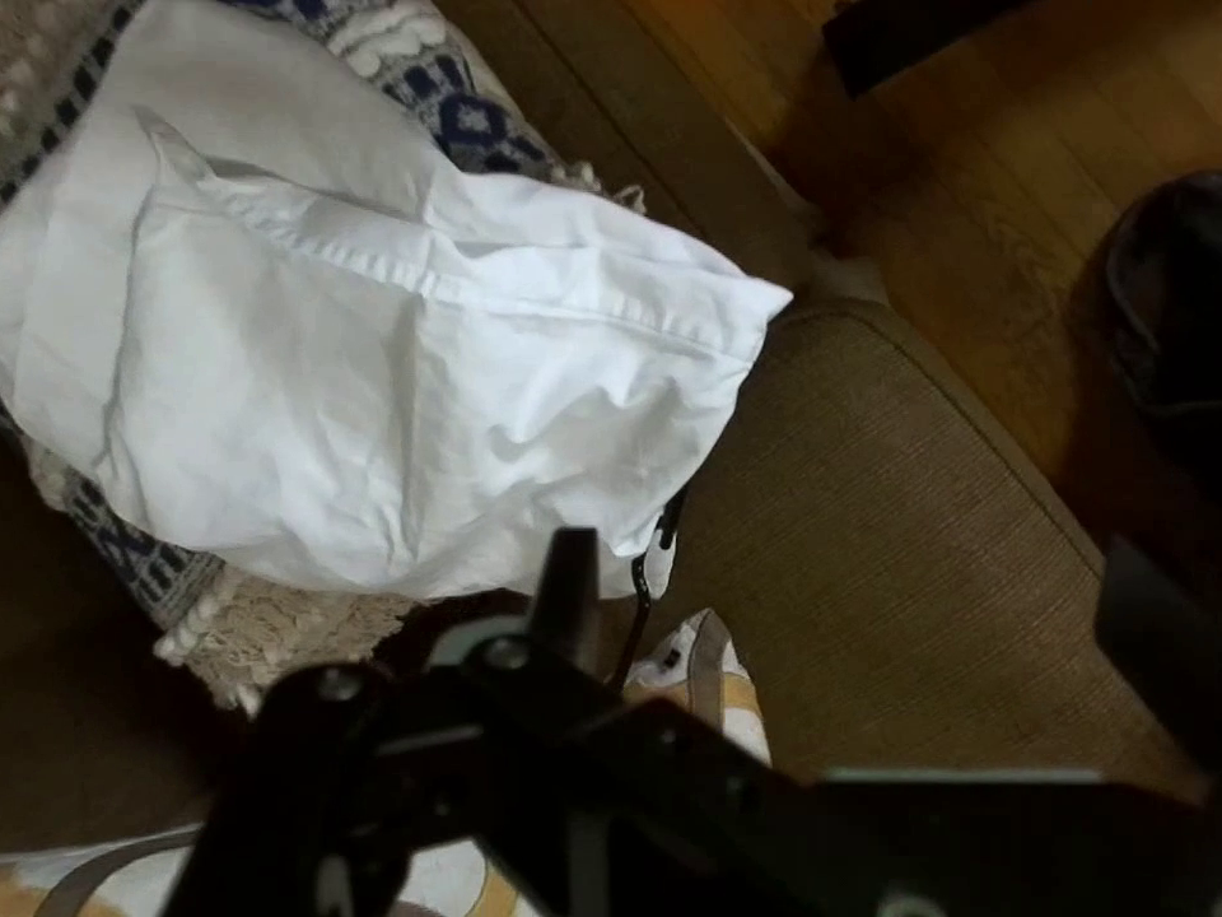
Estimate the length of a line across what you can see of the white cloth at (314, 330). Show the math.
Physical size: about 32.7 cm
Opposite edges: (30, 183), (660, 509)
Apparent size = sqrt((660 - 30)^2 + (509 - 183)^2) = 709 px
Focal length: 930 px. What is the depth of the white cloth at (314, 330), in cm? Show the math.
Depth = focal length * physical size / apparent size = 930 * 32.7 / 709 = 42.9 cm
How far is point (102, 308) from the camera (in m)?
0.454
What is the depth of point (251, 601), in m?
0.554
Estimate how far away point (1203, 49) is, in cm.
85.0
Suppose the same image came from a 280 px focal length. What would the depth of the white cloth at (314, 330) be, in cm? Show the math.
Depth = focal length * physical size / apparent size = 280 * 32.7 / 709 = 12.9 cm
